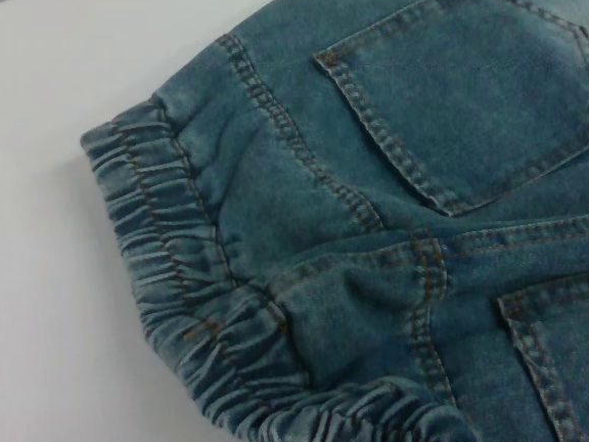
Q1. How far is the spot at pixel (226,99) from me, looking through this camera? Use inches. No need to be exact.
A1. 12 inches.

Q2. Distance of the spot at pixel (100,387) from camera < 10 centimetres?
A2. No.

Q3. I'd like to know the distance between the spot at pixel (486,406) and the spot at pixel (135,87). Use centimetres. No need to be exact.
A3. 23 centimetres.

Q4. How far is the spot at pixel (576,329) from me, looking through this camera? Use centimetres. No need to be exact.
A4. 26 centimetres.

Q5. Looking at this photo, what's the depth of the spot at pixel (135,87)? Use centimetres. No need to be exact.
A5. 32 centimetres.

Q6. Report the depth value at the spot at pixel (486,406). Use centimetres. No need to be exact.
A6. 25 centimetres.

